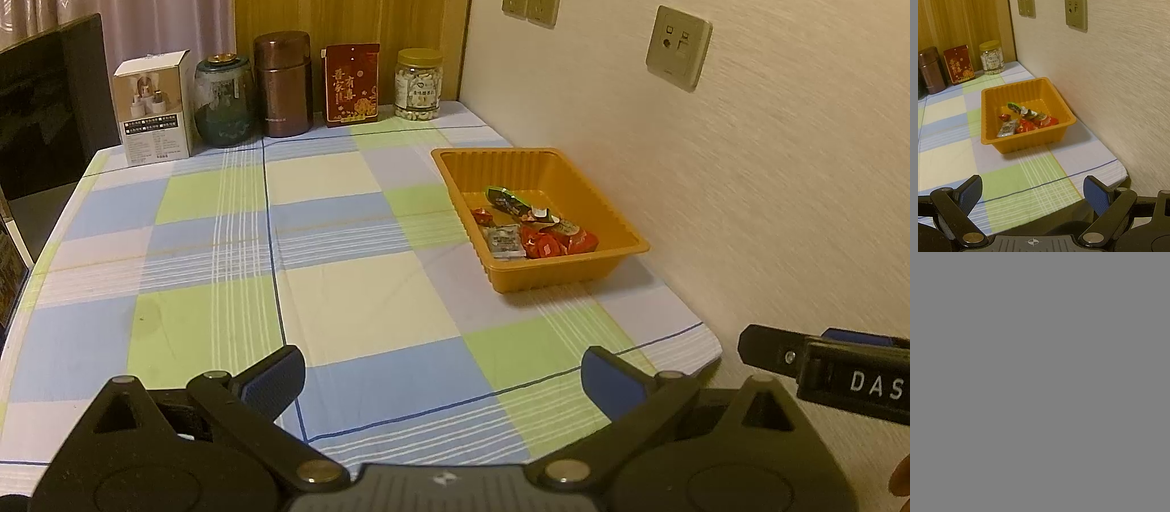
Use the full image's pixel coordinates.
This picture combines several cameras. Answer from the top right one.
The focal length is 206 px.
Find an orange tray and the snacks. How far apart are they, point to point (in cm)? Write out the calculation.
Orange tray: at (989, 115), depth: about 54.2 cm
Snacks: at (1025, 120), depth: about 54.0 cm
Difference in the image plane: about 9.7 cm
Depth difference = 54.2 - 54.0 = 0.2 cm
Distance = sqrt(difference in the image plane^2 + depth difference^2) = sqrt(9.7^2 + 0.2^2) = 9.7 cm
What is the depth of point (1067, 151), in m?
0.463
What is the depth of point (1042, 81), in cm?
63.6
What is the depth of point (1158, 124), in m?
0.286
